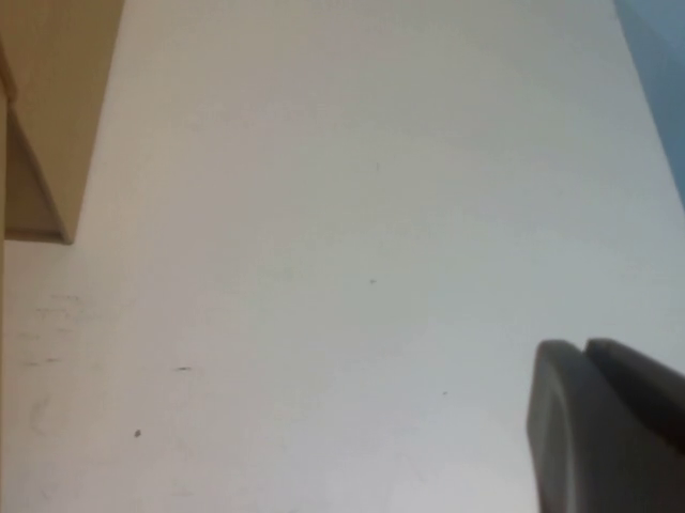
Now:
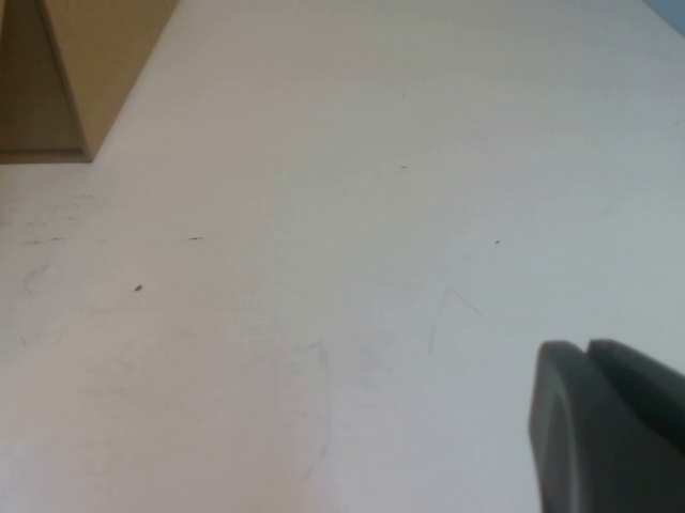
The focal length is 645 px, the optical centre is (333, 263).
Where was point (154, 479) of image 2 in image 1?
out of view
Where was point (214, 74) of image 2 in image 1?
[186, 98]
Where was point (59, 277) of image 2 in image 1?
[62, 414]
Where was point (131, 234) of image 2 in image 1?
[123, 358]
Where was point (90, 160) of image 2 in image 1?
[69, 243]
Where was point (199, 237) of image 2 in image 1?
[187, 366]
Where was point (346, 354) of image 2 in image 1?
out of view
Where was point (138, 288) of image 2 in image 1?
[137, 433]
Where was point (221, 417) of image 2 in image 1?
out of view
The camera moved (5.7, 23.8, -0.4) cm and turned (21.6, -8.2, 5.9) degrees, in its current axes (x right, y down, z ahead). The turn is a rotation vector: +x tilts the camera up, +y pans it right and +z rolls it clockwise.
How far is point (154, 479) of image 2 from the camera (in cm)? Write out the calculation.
Match in image 1: out of view, so can't triangulate
Estimated depth ≈ 25.6 cm
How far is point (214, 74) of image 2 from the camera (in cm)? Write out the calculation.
Match in image 1: (186, 98)
Lens distortion: small
Without the rotation = (186, 98) rotated by (-21.6, 8.2, -5.9) degrees = (280, 357)
Shift in y = 357 − 74 = 283 px
Pixels from centre = 357 − 263 = 94 px
Depth = (focal length × move down − pixels from centre × move ahead) / shift = (645 × 23.8 − 94 × (-0.4)) / 283 = (15351 − (-37.6)) / 283 = 15388.6 / 283 = 54.4 cm
